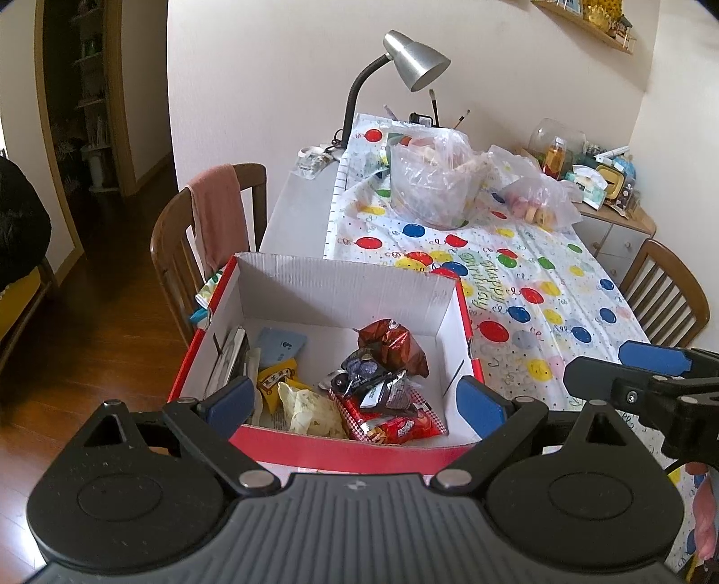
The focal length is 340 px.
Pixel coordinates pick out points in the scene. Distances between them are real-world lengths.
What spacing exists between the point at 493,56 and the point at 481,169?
1.949 ft

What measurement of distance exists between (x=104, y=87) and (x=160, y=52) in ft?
1.856

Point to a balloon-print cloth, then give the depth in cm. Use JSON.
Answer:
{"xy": [517, 288], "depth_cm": 56.1}

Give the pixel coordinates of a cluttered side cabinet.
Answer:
(607, 180)

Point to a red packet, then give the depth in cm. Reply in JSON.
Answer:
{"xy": [396, 425], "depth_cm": 31.8}

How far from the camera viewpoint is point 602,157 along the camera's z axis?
0.949m

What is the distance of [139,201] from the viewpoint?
2040mm

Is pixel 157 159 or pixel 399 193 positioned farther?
pixel 157 159

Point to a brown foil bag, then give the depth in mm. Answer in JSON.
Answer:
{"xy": [396, 346], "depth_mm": 369}

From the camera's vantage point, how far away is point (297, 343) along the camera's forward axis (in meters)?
0.407

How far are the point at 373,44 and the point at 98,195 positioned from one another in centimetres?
255.2

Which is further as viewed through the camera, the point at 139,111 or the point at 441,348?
the point at 139,111

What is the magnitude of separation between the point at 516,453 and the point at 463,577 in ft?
0.133

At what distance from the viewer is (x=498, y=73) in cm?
85.7

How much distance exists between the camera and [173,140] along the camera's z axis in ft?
3.129

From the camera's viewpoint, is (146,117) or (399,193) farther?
(146,117)

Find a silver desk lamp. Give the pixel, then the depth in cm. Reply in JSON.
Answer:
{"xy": [414, 63], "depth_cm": 64.1}

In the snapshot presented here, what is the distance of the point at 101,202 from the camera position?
79.33 inches

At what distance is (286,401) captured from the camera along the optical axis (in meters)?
0.311

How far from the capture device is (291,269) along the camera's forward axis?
1.284ft

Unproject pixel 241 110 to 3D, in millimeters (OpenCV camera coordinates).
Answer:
(-365, -604, 913)

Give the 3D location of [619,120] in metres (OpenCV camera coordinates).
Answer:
(1.086, -0.736, 0.914)

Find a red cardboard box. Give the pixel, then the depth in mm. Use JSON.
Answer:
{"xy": [342, 288], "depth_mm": 407}
